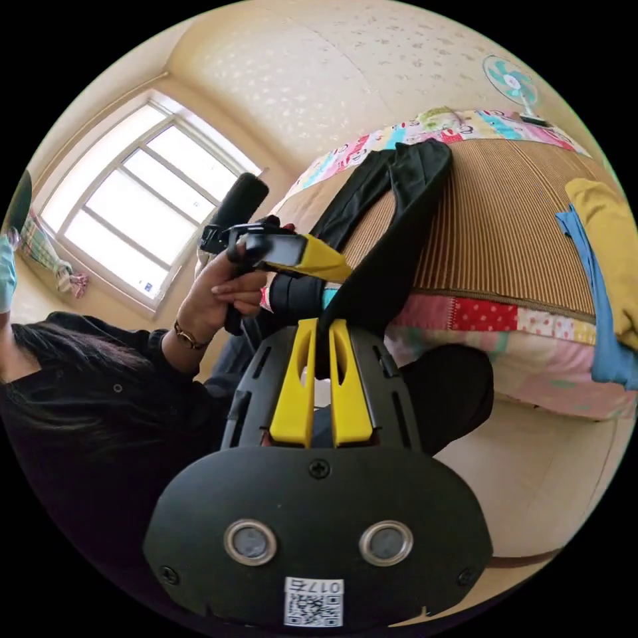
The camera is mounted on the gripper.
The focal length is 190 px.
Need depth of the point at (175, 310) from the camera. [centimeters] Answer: About 148.9 cm
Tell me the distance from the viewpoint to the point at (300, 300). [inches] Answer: About 18.6 in
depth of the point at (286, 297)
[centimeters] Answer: About 51.2 cm
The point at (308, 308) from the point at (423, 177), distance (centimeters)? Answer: About 54.4 cm
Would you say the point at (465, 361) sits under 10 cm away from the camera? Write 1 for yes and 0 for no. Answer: 0
